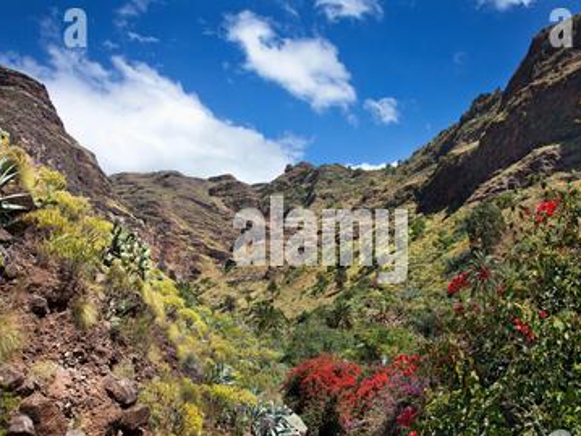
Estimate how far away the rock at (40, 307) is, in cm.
631.6
